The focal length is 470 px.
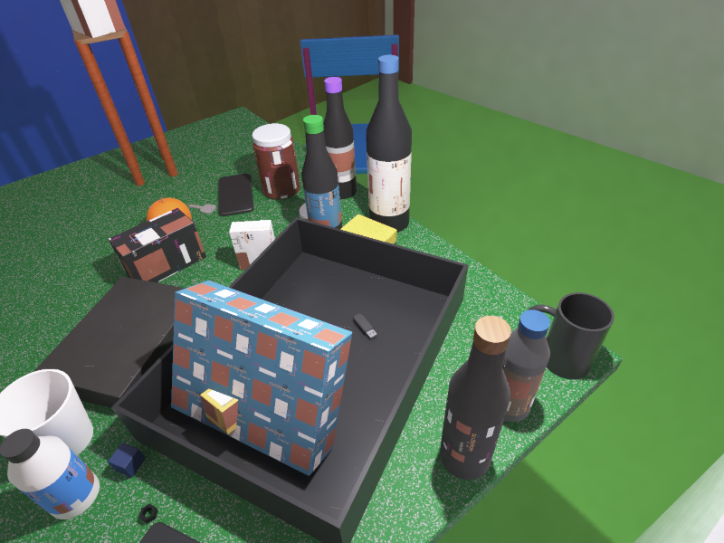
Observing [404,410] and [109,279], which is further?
[109,279]

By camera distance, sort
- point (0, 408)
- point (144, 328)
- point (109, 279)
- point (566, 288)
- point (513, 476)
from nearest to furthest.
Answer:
1. point (0, 408)
2. point (144, 328)
3. point (109, 279)
4. point (513, 476)
5. point (566, 288)

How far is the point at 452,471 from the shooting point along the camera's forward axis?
0.543 meters

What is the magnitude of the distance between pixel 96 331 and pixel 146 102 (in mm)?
504

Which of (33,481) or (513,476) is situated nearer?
(33,481)

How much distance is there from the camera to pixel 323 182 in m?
0.766

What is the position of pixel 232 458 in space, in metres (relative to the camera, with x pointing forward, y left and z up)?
(0.571, 0.157, -0.225)

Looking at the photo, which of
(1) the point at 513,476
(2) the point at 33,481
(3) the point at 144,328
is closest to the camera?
(2) the point at 33,481

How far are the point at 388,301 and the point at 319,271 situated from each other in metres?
0.136

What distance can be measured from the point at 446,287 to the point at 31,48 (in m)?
1.857

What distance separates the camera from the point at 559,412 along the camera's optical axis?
600 millimetres

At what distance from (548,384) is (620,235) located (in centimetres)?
196.8

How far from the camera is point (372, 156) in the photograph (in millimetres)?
785

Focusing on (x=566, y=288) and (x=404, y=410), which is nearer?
(x=404, y=410)

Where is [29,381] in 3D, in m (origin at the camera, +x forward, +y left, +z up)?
(0.569, 0.400, -0.132)

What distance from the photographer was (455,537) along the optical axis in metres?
1.352

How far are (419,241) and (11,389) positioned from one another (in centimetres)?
63.0

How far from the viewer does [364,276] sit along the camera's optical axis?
0.794m

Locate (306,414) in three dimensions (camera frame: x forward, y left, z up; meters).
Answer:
(0.507, 0.060, -0.153)

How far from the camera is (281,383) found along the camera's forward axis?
1.677 ft

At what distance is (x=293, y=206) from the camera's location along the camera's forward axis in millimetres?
957

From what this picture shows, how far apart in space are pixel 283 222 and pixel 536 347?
564 millimetres

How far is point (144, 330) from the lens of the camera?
0.680 metres
